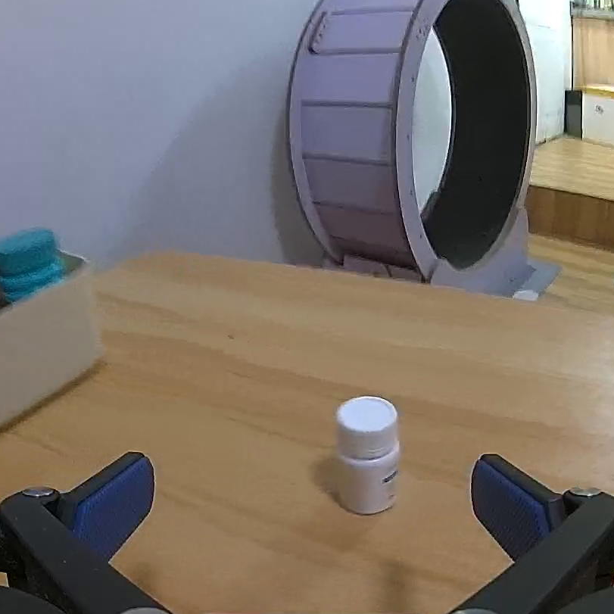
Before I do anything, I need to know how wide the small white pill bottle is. about 2.5 cm
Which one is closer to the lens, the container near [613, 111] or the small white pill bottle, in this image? the small white pill bottle
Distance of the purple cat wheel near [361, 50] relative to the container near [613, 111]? about 226.3 cm
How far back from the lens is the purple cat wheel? about 104.3 cm
